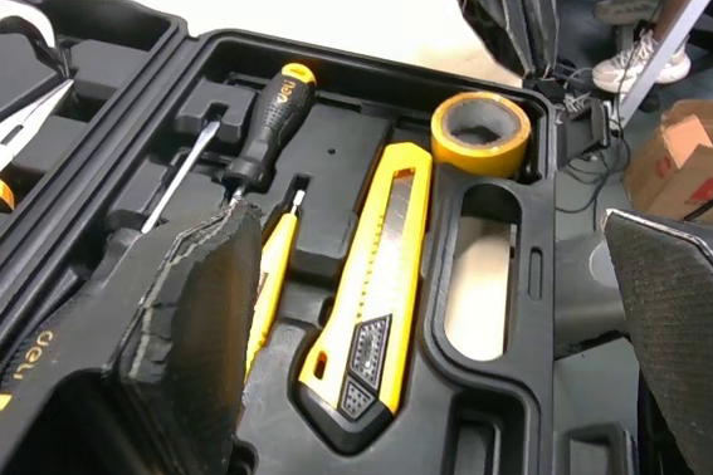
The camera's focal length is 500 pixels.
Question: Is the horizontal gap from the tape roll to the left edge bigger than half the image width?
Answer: yes

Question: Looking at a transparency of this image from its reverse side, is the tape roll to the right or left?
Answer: left

